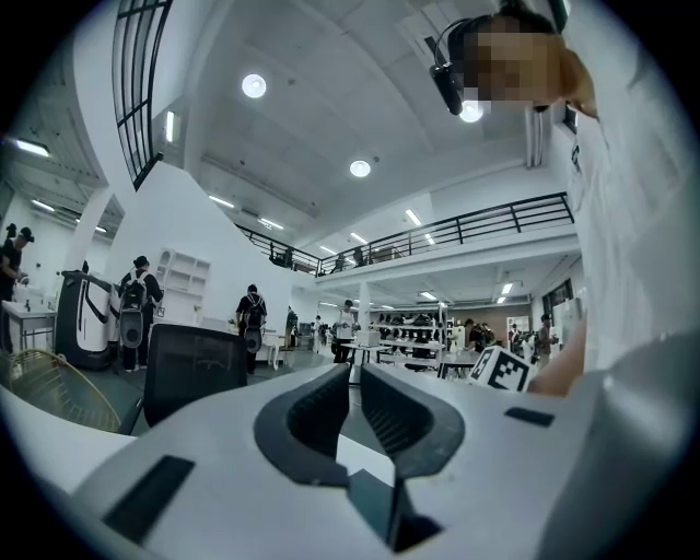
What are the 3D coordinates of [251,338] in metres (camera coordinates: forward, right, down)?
(2.619, -1.850, 1.050)

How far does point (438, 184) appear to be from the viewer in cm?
390.5

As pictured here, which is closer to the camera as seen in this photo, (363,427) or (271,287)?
(363,427)

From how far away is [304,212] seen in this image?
6715 mm

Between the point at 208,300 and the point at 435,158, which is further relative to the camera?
the point at 435,158

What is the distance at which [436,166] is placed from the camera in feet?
12.73

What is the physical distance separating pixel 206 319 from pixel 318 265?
4.65m

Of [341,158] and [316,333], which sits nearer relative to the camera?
[341,158]

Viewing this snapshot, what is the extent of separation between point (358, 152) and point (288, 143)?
7.020 feet

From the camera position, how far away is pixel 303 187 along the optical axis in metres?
5.62

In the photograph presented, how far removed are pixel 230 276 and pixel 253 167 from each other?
14.510 feet

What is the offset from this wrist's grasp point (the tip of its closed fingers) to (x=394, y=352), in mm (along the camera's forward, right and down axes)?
(4290, 1174, 2005)

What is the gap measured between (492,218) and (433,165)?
2.34 m

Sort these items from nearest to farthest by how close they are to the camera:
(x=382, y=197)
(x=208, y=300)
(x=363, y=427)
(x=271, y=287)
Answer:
(x=363, y=427) → (x=208, y=300) → (x=271, y=287) → (x=382, y=197)

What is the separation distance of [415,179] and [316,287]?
495.6 centimetres

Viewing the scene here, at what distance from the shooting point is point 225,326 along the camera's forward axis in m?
2.71

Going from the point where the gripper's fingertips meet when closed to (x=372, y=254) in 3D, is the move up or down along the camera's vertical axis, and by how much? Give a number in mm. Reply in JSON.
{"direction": "up", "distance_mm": 886}

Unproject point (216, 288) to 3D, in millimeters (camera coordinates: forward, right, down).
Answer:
(2671, -2676, 144)

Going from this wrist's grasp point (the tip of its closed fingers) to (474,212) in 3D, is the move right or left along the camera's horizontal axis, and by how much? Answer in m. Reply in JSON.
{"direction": "right", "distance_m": 2.790}

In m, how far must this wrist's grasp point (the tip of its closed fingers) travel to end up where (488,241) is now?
3.70

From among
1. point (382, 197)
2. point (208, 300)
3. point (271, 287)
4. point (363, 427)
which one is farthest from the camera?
point (382, 197)

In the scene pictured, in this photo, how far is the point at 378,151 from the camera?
4.05 m

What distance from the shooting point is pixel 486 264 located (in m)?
2.71

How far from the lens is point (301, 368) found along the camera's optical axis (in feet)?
11.49

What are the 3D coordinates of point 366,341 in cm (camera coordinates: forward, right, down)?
(275.1, 24.4, 106.2)

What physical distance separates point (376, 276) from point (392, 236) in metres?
1.30

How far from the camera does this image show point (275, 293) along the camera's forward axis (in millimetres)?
3774
